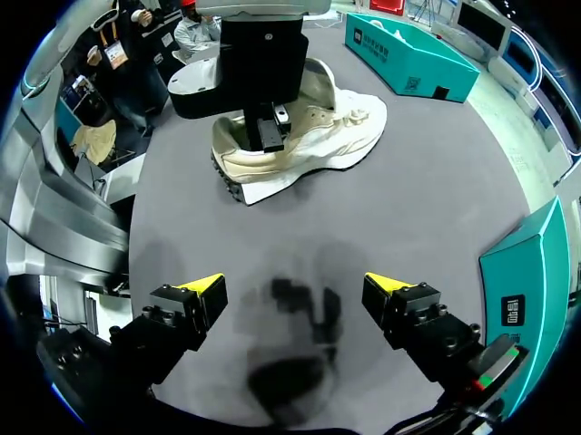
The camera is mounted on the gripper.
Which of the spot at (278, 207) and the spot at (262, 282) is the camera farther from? The spot at (278, 207) is deeper.
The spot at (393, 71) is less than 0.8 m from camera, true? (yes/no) yes
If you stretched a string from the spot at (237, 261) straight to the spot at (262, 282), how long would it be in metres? Close to 0.045 m.
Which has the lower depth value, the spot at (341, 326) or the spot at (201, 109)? I'd say the spot at (201, 109).
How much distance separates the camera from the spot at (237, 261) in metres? 0.245 m from the camera.
